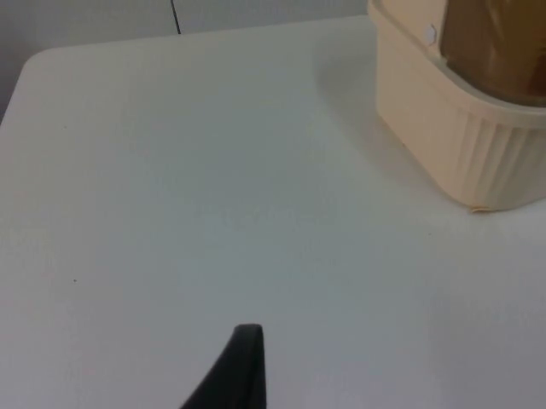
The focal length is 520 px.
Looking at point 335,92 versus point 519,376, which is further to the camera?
point 335,92

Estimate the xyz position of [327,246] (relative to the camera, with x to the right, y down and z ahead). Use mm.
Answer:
(47, 30, 486)

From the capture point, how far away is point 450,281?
1.483 feet

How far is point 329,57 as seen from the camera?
0.69m

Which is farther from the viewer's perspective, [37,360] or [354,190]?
[354,190]

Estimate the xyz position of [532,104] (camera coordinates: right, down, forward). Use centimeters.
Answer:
(19.4, -8.3, 40.1)

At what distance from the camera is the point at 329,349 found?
0.42 m

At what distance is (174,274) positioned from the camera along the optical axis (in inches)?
18.72

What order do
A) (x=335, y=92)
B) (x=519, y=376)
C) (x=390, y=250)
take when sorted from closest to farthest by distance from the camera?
(x=519, y=376) < (x=390, y=250) < (x=335, y=92)

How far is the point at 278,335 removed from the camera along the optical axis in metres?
0.43

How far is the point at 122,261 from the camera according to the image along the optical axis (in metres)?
0.49

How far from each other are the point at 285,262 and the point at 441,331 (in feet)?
0.47

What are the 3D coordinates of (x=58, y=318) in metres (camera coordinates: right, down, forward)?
(-0.187, 0.090, 0.453)

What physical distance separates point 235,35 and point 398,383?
0.54 metres

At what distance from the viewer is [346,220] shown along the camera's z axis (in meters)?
0.51

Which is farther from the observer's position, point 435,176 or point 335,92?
point 335,92

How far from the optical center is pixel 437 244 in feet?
1.57

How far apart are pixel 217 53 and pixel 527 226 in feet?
1.48

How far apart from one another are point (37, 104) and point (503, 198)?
0.56 metres

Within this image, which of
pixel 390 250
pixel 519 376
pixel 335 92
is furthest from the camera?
pixel 335 92

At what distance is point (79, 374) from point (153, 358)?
5.8 centimetres

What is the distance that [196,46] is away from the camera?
0.73 m

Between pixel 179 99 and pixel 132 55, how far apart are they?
0.430 feet
